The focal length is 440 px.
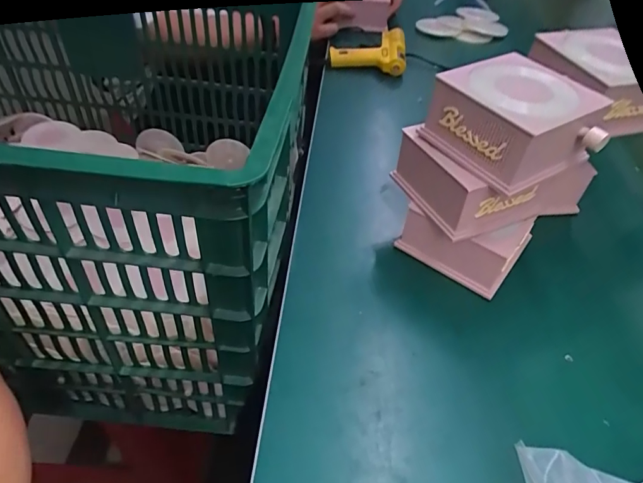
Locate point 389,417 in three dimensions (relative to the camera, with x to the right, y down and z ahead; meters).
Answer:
(0.052, 0.136, 0.343)

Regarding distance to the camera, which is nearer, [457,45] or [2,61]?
[2,61]

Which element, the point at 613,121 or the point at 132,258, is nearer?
the point at 132,258

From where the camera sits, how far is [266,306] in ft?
1.598

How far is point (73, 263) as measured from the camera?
1.187 ft

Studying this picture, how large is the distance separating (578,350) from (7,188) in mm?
470

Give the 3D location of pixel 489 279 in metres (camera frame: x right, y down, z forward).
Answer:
(0.158, 0.036, 0.419)

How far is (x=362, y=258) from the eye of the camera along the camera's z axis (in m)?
0.464

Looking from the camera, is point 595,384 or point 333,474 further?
point 595,384

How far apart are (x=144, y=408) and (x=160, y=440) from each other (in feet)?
0.939

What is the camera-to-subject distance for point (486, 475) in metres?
0.323

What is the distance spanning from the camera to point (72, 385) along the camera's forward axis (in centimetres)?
52.5

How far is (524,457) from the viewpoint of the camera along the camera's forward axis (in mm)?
277

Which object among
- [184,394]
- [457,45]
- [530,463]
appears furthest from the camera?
[457,45]

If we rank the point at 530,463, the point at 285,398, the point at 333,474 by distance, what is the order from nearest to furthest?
1. the point at 530,463
2. the point at 333,474
3. the point at 285,398

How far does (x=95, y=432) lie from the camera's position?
3.131 ft

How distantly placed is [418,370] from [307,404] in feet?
0.335

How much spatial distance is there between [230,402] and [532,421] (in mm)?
327

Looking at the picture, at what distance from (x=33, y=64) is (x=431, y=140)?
26.31 inches

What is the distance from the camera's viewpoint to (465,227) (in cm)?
38.6

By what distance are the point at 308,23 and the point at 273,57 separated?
10.2 cm

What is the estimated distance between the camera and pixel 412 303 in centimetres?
42.7

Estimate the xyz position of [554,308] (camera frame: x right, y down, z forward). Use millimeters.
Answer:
(220, 64, 420)
